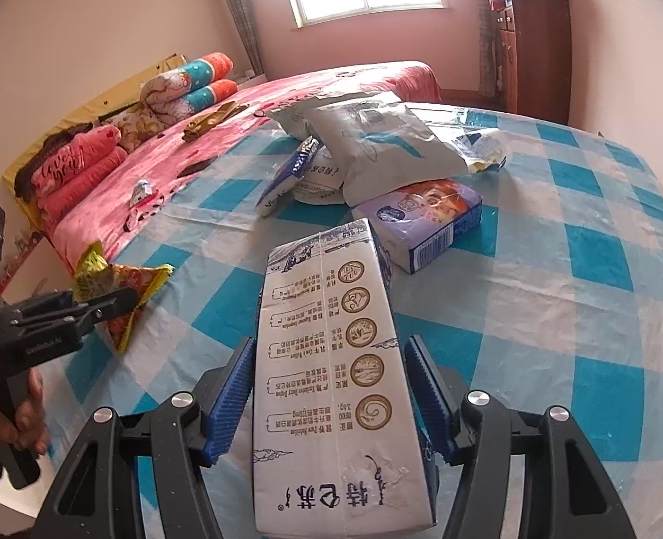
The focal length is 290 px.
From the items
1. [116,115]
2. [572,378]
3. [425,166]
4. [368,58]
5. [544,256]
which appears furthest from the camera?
[368,58]

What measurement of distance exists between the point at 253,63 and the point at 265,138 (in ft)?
9.76

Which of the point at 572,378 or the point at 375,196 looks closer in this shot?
the point at 572,378

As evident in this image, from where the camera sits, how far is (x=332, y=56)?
2.26m

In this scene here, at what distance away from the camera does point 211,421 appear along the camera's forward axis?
7.0 cm

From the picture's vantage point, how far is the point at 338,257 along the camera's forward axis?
0.12 metres

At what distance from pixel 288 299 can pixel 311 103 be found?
311 mm

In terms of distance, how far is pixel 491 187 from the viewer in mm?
211

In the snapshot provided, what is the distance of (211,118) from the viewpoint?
1095 millimetres

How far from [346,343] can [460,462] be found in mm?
55

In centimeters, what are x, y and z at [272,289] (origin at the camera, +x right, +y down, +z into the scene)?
(-2.6, 0.9, 12.8)

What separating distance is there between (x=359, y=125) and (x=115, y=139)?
185.1 centimetres

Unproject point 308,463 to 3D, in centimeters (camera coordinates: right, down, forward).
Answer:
(-0.7, 5.9, 7.5)

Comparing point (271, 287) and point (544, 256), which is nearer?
point (271, 287)

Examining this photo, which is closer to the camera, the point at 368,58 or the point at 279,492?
the point at 279,492

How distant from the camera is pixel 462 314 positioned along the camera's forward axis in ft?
0.47

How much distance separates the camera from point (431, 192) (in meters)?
0.18

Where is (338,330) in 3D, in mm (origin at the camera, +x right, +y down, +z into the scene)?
(3, 22, 102)

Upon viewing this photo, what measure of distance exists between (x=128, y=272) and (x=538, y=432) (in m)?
0.26

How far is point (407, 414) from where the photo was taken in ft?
0.25

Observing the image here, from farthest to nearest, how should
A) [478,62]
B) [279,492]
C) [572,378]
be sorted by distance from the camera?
[478,62] > [572,378] > [279,492]

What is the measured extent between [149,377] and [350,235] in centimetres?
15.7

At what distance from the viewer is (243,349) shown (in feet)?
0.35
